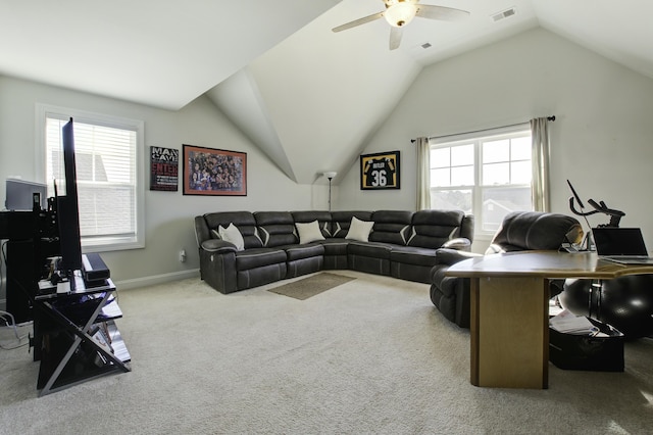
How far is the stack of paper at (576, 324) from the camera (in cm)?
212.5
